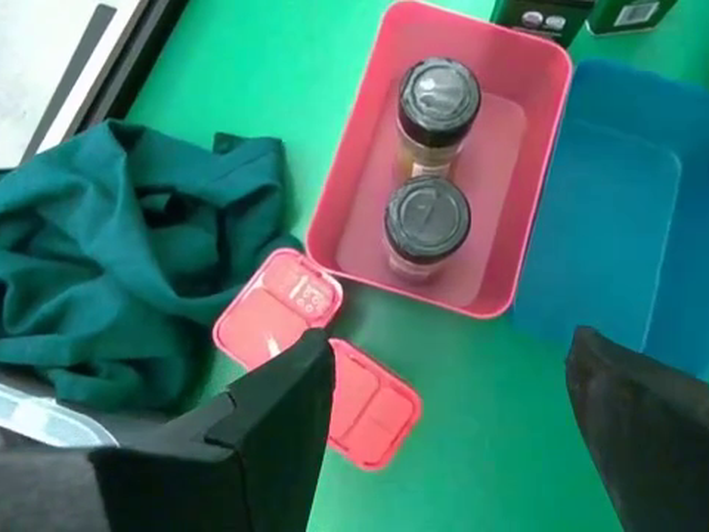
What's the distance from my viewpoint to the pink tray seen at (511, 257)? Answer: Approx. 0.293 metres
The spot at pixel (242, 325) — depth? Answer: Approx. 0.262 metres
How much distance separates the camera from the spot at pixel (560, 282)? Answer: Approx. 0.337 metres
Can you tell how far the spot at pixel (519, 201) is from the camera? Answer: Approx. 0.315 metres
